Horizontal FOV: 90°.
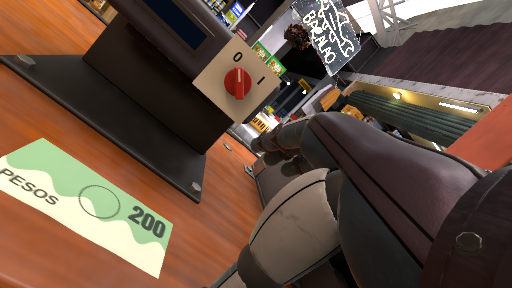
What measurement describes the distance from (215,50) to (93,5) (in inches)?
109.53

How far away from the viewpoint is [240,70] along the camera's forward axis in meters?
0.286

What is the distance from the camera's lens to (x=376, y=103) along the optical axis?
17.457 feet

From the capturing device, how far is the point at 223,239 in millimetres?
298

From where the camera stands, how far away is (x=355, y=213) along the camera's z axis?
62 mm

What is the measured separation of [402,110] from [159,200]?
5.104 m

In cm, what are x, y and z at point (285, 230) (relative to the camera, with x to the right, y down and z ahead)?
(0.9, 2.6, 7.7)

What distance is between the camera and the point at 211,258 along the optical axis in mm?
255

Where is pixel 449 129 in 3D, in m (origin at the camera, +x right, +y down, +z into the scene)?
(2.688, -0.201, 3.598)

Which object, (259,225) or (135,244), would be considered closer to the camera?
(259,225)

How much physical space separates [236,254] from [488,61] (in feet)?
16.761

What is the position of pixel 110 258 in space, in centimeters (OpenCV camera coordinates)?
(-9.7, 7.7, 17.3)

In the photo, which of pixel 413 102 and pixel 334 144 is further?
pixel 413 102

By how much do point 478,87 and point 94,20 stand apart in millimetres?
4688

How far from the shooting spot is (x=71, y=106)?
260 millimetres

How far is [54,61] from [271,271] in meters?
0.353

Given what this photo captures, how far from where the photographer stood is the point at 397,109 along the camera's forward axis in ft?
15.382

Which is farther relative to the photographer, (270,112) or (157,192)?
(270,112)

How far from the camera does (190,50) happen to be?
298 mm

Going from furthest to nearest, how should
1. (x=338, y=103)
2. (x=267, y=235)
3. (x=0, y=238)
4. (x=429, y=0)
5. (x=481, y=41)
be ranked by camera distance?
(x=429, y=0), (x=338, y=103), (x=481, y=41), (x=0, y=238), (x=267, y=235)

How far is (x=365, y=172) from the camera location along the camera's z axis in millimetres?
67

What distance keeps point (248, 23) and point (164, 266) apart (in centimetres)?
664.4

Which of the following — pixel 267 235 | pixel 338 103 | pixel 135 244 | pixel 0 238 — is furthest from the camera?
pixel 338 103
